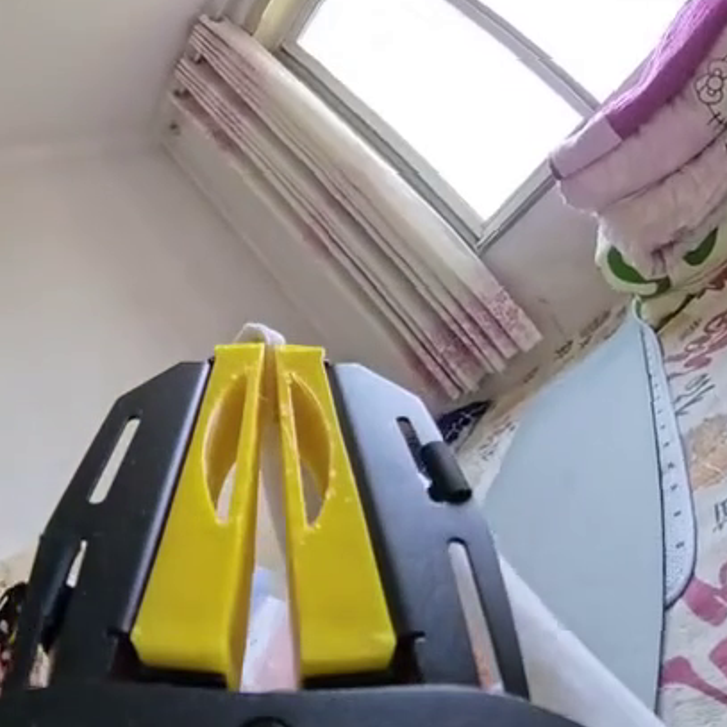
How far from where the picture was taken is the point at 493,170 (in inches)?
111.86

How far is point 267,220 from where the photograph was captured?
3.261 meters

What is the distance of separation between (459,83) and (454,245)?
3.183 ft

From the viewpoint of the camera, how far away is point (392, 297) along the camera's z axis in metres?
3.028

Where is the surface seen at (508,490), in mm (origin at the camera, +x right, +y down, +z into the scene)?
(457, 388, 1532)

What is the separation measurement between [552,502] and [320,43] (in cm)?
308.3

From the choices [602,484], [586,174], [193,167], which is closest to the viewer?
[602,484]

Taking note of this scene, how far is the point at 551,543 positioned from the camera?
3.378 ft

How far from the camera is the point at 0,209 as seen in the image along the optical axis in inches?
97.92

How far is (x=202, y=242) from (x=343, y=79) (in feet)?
4.753

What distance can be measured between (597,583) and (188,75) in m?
3.483

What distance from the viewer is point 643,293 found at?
168.3 cm

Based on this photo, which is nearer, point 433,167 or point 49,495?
point 49,495

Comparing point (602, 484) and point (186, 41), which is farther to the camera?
point (186, 41)

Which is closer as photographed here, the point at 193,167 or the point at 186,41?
the point at 186,41

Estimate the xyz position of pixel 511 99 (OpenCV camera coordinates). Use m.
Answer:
(0.876, -1.459, 2.591)

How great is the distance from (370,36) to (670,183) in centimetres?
215.5

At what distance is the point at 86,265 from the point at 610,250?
2.726 metres

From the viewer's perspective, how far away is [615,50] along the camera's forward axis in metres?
2.196

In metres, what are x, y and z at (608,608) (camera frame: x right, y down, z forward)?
(0.395, 0.375, 0.702)

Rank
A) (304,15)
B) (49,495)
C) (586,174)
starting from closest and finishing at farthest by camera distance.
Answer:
(586,174)
(49,495)
(304,15)

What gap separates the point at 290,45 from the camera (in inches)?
116.41

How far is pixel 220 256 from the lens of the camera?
3.297 metres
